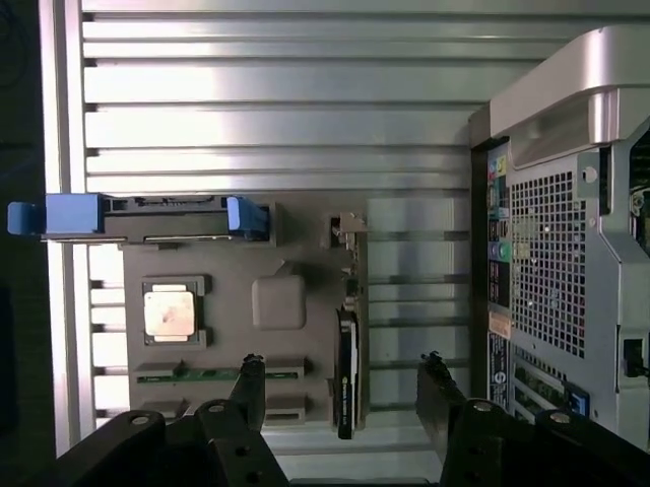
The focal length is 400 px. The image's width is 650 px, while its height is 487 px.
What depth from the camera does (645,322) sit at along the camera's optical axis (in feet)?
0.662

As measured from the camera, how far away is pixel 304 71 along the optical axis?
0.360 metres

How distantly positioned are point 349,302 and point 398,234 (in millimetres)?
103

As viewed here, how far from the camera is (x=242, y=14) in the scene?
0.358 meters

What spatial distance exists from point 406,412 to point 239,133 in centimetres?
30.0

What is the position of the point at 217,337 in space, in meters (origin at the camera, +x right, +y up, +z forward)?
(-0.095, -0.080, 0.358)

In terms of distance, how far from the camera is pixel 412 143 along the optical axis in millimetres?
363

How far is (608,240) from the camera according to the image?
0.211 metres

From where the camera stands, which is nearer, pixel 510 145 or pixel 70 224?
pixel 70 224

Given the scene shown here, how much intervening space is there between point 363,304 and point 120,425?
0.230 metres

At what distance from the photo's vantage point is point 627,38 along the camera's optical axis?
0.645ft

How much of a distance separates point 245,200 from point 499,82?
28.2cm

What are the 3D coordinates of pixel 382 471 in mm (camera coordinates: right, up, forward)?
(55, -210, 373)

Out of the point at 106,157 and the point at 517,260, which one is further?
the point at 106,157

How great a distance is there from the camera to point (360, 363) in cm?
29.0

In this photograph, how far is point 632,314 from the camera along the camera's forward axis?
0.201 meters

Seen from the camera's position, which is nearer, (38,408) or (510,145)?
(510,145)
